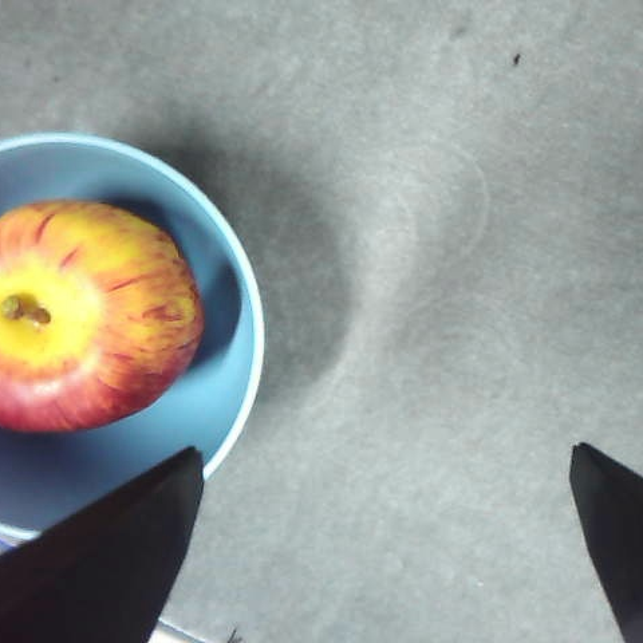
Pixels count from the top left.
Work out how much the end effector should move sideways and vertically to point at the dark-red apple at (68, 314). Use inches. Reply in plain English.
About 3.6in left and 0.5in up.
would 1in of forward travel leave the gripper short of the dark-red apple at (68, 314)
Yes.
